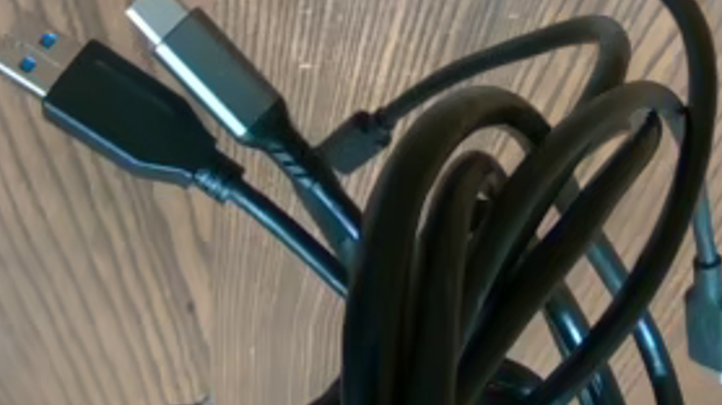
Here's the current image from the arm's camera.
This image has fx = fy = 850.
The z-distance from the camera to the spot at pixel 123,242 is 34.5 cm.
The distance from the camera to the spot at pixel 544,268 is 9.9 cm.
The estimated depth of the spot at pixel 403,297 from the camera is 8.0 cm.
